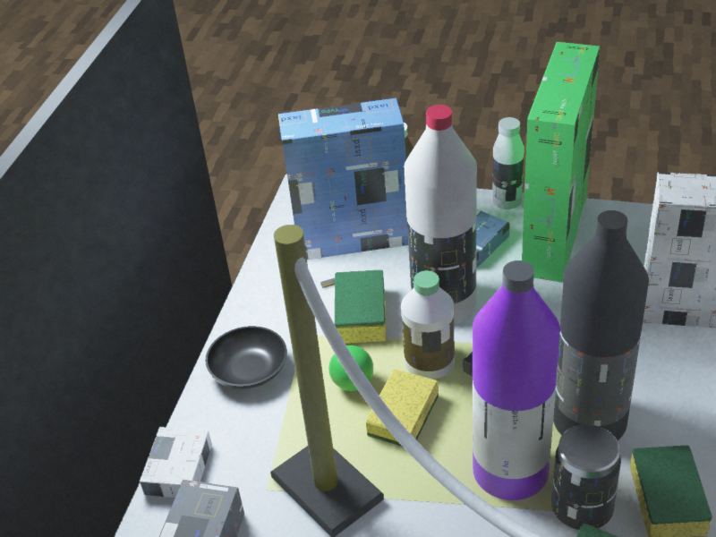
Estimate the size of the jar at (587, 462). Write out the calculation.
True size ≈ 11.0 cm
Edge pixels: (582, 523), (591, 424)
Apparent size = √((591 − 582)² + (523 − 424)²) = 99 px
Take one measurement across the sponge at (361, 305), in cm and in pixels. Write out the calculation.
True size ≈ 6.5 cm
Edge pixels: (335, 307), (384, 305)
Apparent size = √((384 − 335)² + (307 − 305)²) = 49 px
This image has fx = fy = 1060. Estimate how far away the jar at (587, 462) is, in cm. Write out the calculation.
Depth = focal length × true size / apparent size = 1060 × 11.0 / 99 = 117.8 cm
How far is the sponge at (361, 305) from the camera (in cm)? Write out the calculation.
Depth = focal length × true size / apparent size = 1060 × 6.5 / 49 = 140.6 cm
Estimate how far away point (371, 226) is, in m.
1.51
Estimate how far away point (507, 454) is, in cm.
114.4
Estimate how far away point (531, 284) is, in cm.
102.2
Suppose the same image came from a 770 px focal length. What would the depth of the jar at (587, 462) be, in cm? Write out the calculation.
Depth = focal length × true size / apparent size = 770 × 11.0 / 99 = 85.6 cm
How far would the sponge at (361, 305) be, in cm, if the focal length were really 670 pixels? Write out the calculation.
Depth = focal length × true size / apparent size = 670 × 6.5 / 49 = 88.9 cm
